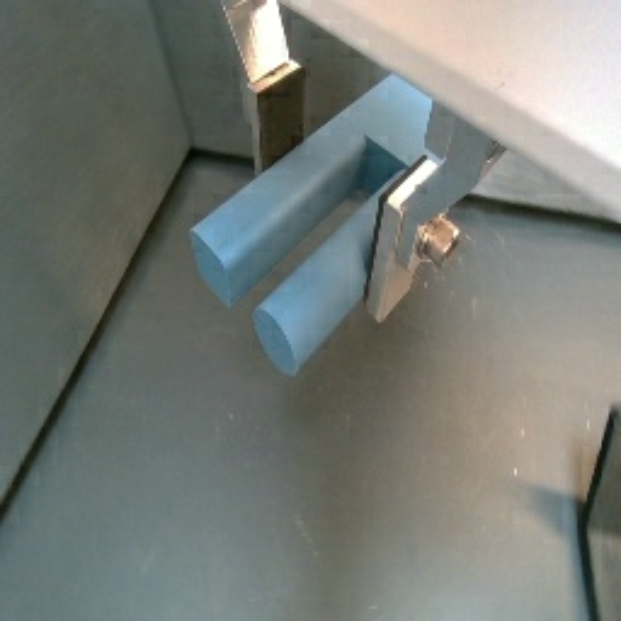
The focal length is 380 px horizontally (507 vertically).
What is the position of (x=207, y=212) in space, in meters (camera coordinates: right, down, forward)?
(-0.066, -0.052, 0.263)

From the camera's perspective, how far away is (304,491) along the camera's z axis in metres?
0.174

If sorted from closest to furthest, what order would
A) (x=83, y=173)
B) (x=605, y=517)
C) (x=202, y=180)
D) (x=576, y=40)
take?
(x=576, y=40) → (x=605, y=517) → (x=83, y=173) → (x=202, y=180)

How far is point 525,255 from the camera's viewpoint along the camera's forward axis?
23.4cm

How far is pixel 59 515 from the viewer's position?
0.567 feet

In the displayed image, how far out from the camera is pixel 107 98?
0.794ft

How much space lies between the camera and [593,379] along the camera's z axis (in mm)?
194

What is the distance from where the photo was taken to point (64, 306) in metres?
0.202

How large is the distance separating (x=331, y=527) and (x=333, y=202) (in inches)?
4.20

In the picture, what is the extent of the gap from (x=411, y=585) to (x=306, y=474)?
0.183 feet

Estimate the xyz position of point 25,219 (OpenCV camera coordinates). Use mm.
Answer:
(-145, -37, 196)

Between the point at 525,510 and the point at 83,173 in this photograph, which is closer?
the point at 525,510

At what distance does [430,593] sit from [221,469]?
9.9cm

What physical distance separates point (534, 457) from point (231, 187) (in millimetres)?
222

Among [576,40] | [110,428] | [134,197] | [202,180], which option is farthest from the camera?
[202,180]

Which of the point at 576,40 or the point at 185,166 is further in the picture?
the point at 185,166

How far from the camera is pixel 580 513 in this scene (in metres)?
0.165

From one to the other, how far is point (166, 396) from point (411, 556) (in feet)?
0.432

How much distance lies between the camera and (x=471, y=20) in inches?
2.42

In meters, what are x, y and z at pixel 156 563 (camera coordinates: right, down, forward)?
(-0.063, 0.081, 0.162)

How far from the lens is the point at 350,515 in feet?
0.553

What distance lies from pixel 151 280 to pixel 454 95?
0.688 ft

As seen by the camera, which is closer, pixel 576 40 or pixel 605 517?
pixel 576 40
